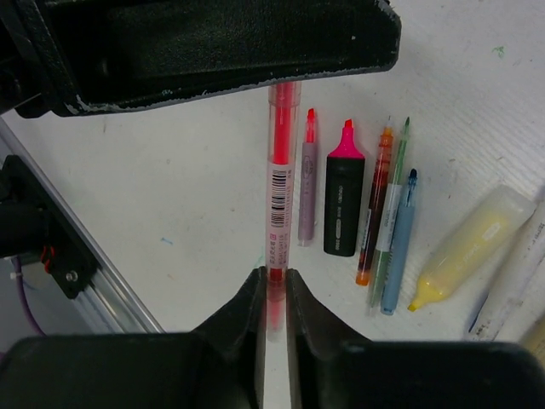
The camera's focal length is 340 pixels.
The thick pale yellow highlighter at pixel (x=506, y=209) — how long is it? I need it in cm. It's 10.1cm long.
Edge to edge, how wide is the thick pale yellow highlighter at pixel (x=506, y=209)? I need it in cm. The thick pale yellow highlighter at pixel (x=506, y=209): about 2.4cm.
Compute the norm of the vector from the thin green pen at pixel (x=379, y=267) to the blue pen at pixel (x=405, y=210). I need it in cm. Around 4.5cm.
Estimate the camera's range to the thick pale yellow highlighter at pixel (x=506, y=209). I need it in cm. 20.2cm or so.
